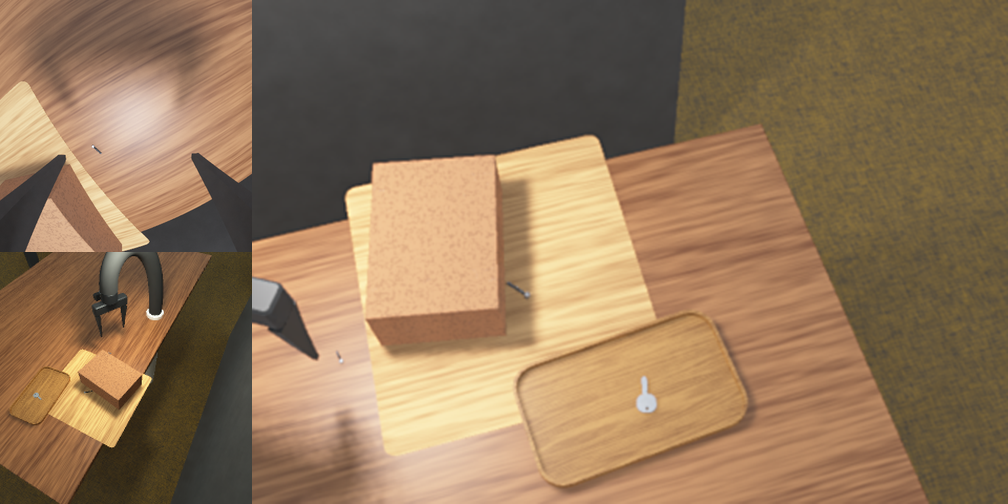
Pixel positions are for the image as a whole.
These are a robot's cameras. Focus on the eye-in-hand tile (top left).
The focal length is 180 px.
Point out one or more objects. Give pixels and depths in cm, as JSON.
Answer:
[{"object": "box", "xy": [69, 232], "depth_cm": 19.2}, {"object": "bolt", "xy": [94, 147], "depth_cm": 23.6}]

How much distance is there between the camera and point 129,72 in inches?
8.14

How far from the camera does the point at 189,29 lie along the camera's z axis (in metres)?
0.187

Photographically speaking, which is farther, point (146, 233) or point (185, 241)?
point (146, 233)

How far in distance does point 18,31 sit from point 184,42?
0.224 meters

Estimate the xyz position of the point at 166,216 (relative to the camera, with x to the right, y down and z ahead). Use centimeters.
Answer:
(6.9, 16.1, 28.2)

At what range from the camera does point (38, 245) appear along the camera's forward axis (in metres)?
0.211

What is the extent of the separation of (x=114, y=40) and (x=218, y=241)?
0.652 m

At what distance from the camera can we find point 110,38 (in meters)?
0.194

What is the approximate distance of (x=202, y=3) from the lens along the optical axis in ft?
0.572

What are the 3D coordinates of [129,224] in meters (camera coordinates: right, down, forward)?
(0.004, 0.177, 0.288)

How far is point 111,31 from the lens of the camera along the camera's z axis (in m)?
0.191

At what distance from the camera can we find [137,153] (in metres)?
0.241

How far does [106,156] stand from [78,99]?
0.086 meters

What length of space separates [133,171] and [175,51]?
0.172m

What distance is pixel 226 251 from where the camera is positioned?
0.408m
